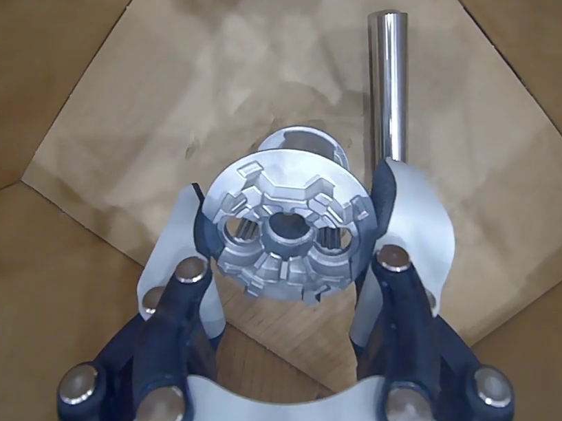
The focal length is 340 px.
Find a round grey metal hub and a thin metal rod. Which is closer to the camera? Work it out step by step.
Round grey metal hub: at (324, 237), depth ≈ 11.4 cm
Thin metal rod: at (388, 27), depth ≈ 15.5 cm
Comparison: 11.4 < 15.5
Answer: round grey metal hub
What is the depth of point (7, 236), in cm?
16.1
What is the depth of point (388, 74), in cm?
16.2
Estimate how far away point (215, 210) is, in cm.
10.8
